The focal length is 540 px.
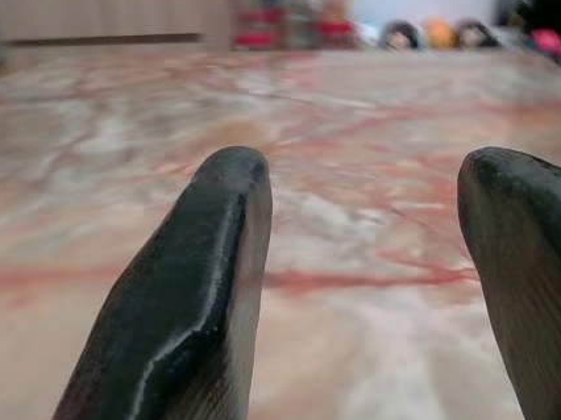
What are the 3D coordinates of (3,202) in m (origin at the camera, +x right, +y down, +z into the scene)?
(-0.218, -0.007, 0.418)

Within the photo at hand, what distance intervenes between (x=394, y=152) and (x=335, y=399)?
0.302 meters

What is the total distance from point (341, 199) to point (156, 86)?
48.1cm

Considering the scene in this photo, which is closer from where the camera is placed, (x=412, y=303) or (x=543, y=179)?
(x=543, y=179)

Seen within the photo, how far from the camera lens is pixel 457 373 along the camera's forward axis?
23.0cm

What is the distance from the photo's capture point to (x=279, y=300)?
0.283 meters

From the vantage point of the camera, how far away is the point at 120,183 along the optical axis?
44.1cm

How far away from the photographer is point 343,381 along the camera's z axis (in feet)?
0.752

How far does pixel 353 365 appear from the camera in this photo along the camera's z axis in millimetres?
238

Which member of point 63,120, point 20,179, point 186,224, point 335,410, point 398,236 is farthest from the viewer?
point 63,120

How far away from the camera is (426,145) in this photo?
491mm

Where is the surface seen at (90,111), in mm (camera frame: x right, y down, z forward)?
(-241, -125, 669)

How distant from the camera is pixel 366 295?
284 millimetres

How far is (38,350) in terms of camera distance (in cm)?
25.7

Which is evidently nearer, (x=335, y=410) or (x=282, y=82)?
(x=335, y=410)

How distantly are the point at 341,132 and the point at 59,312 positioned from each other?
33.9cm

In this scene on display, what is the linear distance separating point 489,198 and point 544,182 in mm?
13

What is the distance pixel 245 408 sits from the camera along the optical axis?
75 mm

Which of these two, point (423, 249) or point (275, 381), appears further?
point (423, 249)

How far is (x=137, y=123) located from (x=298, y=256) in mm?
352

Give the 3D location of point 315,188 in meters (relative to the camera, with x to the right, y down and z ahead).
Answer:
(0.027, -0.017, 0.412)

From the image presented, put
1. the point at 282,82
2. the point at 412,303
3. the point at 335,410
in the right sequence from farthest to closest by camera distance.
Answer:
the point at 282,82, the point at 412,303, the point at 335,410

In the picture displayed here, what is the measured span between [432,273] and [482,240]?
0.719 feet
